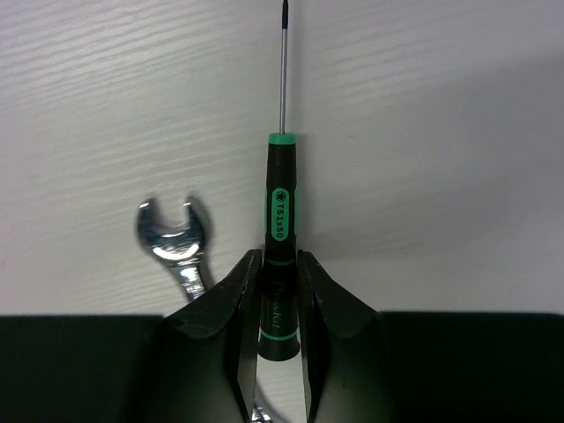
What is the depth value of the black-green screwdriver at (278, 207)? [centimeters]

13 centimetres.

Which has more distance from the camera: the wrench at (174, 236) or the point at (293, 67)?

That's the wrench at (174, 236).

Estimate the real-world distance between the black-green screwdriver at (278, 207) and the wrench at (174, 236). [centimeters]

It comes to 5 centimetres.

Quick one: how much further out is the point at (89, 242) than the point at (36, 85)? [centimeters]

The point at (89, 242) is farther by 2 centimetres.

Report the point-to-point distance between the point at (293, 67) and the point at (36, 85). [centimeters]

Around 10 centimetres, point to point.

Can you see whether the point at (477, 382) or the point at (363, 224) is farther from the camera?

The farther one is the point at (363, 224).

